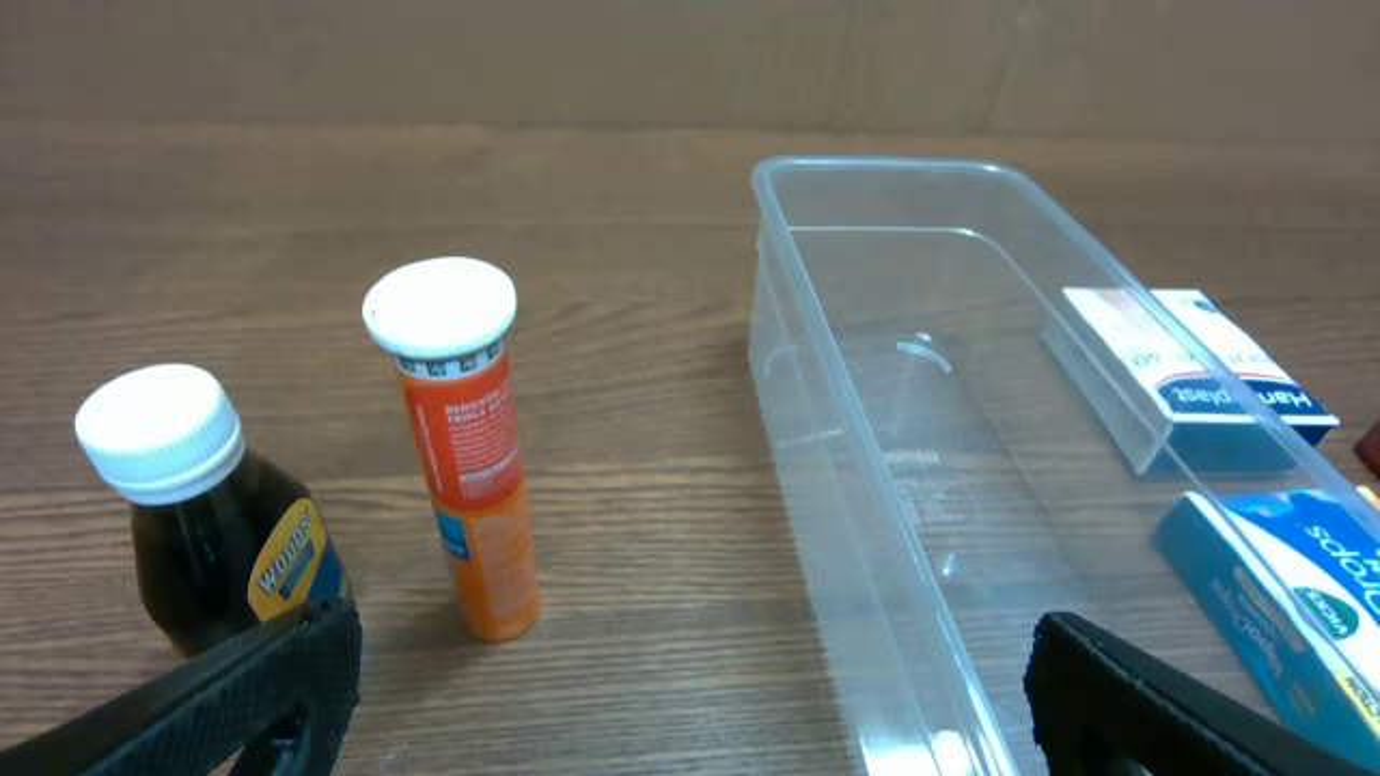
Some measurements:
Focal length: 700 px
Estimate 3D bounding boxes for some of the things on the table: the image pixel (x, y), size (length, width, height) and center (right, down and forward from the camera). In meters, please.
orange tube: [443, 322]; [0.030, 0.028, 0.136]; [-0.061, 0.030, 0.204] m

